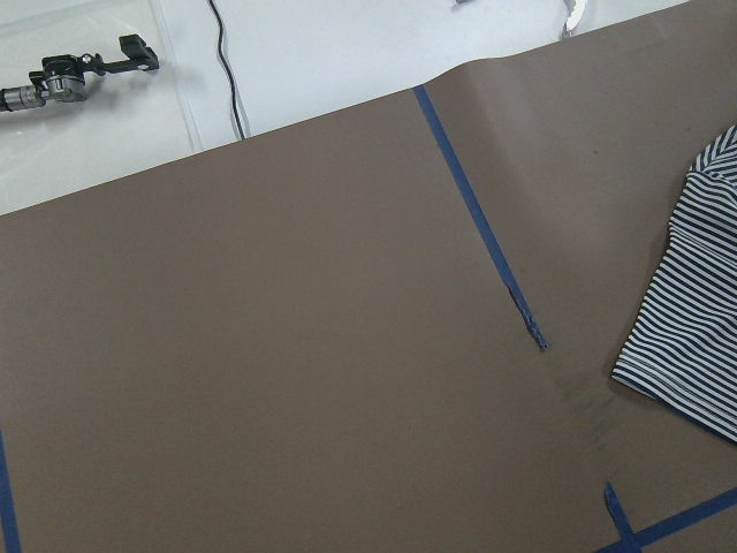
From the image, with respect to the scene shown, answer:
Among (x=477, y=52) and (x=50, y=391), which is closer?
(x=50, y=391)

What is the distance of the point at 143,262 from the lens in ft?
1.42

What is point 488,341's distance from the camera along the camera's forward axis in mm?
416

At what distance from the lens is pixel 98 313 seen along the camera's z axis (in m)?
0.42

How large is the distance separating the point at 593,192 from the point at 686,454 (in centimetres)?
21.6

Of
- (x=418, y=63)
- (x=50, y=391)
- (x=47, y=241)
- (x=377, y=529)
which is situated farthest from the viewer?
(x=418, y=63)

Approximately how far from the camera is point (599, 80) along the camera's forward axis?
48.9 cm

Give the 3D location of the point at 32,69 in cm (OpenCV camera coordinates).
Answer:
(-37.7, -23.5, 59.7)

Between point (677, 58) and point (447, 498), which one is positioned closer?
point (447, 498)

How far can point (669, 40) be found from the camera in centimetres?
50.3

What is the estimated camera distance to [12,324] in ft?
1.36

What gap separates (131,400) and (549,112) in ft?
1.38

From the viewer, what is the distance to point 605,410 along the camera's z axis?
1.319 ft

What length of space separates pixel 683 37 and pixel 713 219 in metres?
0.19

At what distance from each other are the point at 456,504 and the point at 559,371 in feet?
0.41

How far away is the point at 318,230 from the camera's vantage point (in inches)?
17.40

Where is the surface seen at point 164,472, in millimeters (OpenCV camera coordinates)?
(-147, 139, 385)

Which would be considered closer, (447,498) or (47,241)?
(447,498)

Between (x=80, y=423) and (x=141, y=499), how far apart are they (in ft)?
0.24

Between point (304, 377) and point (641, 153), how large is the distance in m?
0.35

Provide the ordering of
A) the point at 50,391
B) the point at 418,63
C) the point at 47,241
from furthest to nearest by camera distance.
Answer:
the point at 418,63, the point at 47,241, the point at 50,391

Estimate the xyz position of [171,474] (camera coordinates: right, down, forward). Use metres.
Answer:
(-0.142, 0.140, 0.385)

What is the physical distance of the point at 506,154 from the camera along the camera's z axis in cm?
46.5
